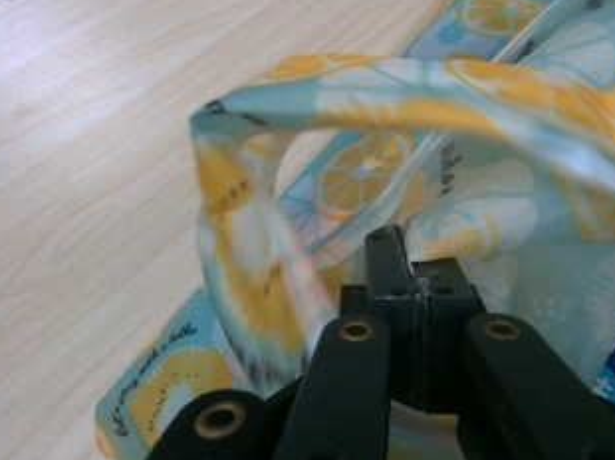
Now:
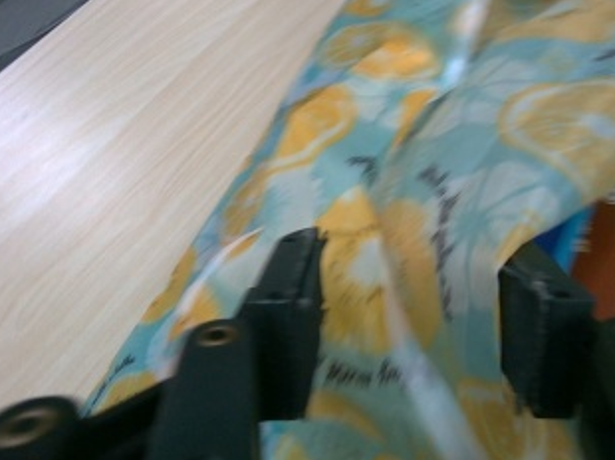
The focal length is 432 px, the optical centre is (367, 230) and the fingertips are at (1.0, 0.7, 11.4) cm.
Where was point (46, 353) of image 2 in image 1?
[83, 300]
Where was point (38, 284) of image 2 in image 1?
[84, 214]
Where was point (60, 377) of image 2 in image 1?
[97, 330]
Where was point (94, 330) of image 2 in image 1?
[143, 281]
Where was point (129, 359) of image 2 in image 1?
[190, 329]
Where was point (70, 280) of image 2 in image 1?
[122, 217]
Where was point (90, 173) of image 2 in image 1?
[156, 97]
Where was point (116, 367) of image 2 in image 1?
[171, 335]
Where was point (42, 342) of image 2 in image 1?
[80, 285]
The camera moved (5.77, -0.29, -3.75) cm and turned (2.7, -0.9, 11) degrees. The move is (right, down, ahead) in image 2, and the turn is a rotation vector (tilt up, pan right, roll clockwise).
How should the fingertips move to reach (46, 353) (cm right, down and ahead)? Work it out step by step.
In image 1: (83, 300)
Lens distortion: small
Without the rotation = (83, 300) rotated by (-2.7, 0.9, -11) degrees = (110, 373)
Disparity in x = 110 - 46 = 64 px
Pixels from centre = 110 - 367 = -257 px
Depth = (focal length × move right - pixels from centre × move ahead) / disparity = (432 × 5.77 - (-257) × (-3.75)) / 64 = (2492.64 - 963.75) / 64 = 1528.89 / 64 = 23.9 cm
Right of the camera ≈ -18.0 cm
Down from the camera ≈ 6.9 cm
Offset = (right, down, depth) - fingertips = (-18.0, 6.9, 23.9) - (1.0, 0.7, 11.4) = (-19.0, 6.2, 12.5) cm
If I closed now, would that point be between the fingertips? no
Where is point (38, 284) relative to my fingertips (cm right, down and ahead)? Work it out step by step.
In image 1: (84, 214)
Lens distortion: small
Without the rotation = (84, 214) rotated by (-2.7, 0.9, -11) degrees = (97, 288)
Disparity in x = 97 - 38 = 59 px
Pixels from centre = 97 - 367 = -270 px
Depth = (focal length × move right - pixels from centre × move ahead) / disparity = (432 × 5.77 - (-270) × (-3.75)) / 59 = (2492.64 - 1012.5) / 59 = 1480.14 / 59 = 25.1 cm
Right of the camera ≈ -19.3 cm
Down from the camera ≈ 3.2 cm
Offset = (right, down, depth) - fingertips = (-19.3, 3.2, 25.1) - (1.0, 0.7, 11.4) = (-20.3, 2.5, 13.7) cm
If I closed now, would that point be between the fingertips? no
